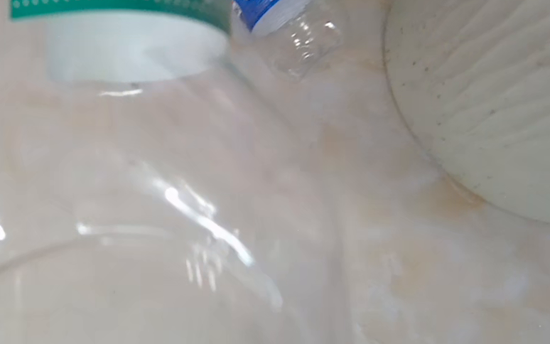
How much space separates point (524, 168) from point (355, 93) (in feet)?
0.36

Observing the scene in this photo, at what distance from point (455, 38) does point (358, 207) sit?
4.82 inches

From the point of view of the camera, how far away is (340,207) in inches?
15.23

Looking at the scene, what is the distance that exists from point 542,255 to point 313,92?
17.9 centimetres

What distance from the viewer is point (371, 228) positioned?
0.39 m

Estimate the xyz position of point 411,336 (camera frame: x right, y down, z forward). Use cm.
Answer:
(8.1, 10.0, 38.2)

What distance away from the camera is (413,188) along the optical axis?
40.4 cm

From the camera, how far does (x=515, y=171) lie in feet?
1.18

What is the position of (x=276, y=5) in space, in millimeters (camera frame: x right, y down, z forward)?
(0, -108, 344)

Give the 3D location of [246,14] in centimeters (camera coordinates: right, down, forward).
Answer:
(-2.0, -10.7, 35.6)

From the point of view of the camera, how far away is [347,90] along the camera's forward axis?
40.7cm

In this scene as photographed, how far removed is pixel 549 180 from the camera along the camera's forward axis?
1.146ft

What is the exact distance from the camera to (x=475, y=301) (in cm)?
39.9

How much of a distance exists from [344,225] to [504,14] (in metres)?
0.16

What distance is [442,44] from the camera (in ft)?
1.14

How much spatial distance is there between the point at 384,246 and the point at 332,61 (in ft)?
0.44

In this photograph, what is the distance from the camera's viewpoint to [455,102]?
13.96 inches
